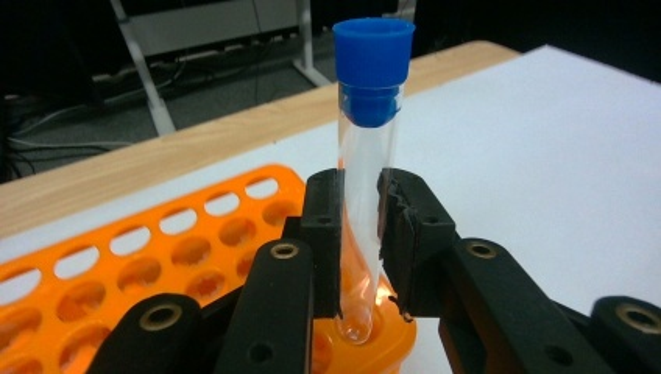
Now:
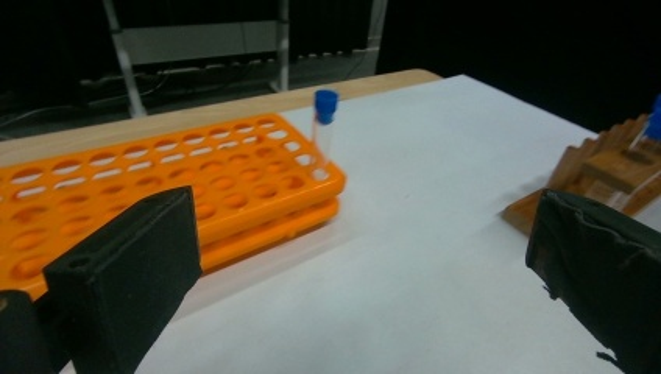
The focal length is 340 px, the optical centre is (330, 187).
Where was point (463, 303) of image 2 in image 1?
out of view
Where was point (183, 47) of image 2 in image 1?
[196, 31]
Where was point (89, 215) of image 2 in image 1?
out of view
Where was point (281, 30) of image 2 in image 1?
[301, 1]
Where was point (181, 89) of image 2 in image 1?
[200, 76]
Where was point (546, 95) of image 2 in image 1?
[645, 56]
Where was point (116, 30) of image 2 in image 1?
[123, 19]
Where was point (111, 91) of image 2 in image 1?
[128, 85]
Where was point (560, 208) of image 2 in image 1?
on the gripper
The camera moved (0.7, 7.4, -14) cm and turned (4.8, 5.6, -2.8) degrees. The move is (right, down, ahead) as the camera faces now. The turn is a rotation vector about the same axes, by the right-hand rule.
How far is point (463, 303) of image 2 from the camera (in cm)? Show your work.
Same point in image 1: out of view, so can't triangulate
Depth ≈ 24.2 cm
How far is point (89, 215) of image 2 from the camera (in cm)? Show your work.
Same point in image 1: out of view, so can't triangulate
Depth ≈ 21.1 cm
